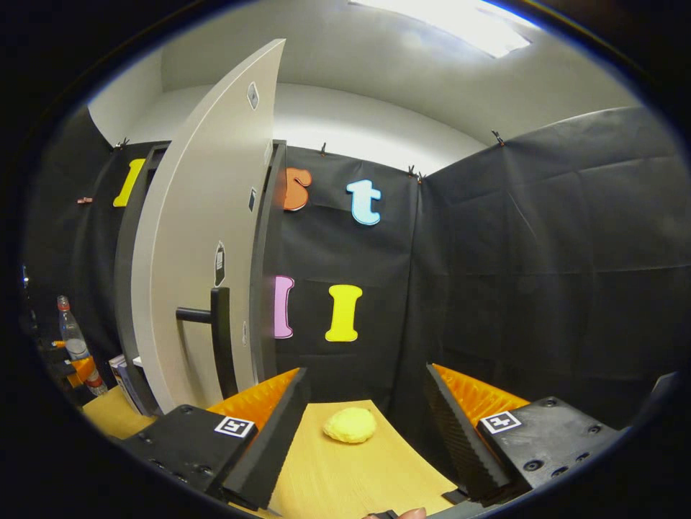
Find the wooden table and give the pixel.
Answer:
(348, 476)

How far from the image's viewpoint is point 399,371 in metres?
0.95

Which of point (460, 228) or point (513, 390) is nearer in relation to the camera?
point (513, 390)

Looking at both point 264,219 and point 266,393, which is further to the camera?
point 264,219

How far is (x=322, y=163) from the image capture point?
0.96 m

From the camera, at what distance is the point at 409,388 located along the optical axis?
856 millimetres

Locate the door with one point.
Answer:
(204, 231)

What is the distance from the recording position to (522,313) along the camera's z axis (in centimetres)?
46.6

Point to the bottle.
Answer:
(73, 344)

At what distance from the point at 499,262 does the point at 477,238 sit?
0.438ft

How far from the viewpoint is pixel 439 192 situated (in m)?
0.92

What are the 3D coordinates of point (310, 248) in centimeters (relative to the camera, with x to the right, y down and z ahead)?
(-14.0, -5.1, 91.7)

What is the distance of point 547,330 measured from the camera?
0.37 m

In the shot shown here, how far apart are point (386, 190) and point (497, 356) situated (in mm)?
905

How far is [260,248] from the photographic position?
0.40 meters

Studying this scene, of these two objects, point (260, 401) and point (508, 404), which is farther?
point (260, 401)

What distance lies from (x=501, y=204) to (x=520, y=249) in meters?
0.18

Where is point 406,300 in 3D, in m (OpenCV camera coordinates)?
(0.275, 0.213, 1.009)

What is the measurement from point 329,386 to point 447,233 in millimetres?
894

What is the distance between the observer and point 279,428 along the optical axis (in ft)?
0.23
